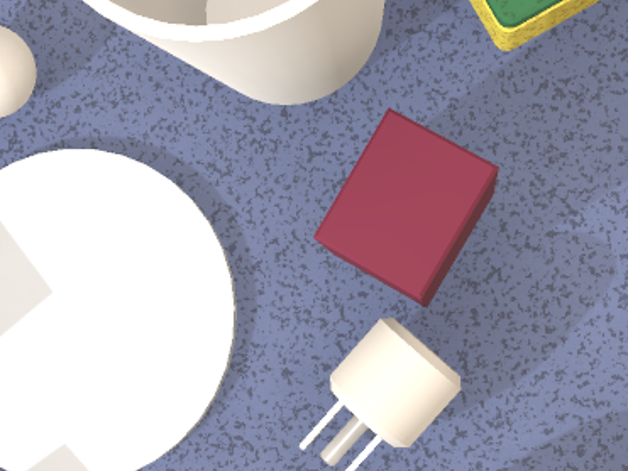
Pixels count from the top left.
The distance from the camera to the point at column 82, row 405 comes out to 298 mm.
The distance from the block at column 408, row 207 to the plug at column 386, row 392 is 46 mm.
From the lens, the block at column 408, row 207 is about 252 mm away.
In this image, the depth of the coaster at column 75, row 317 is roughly 301 mm.
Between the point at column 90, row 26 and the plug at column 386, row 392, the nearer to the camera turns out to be the plug at column 386, row 392.
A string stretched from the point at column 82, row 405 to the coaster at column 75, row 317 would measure 25 mm.
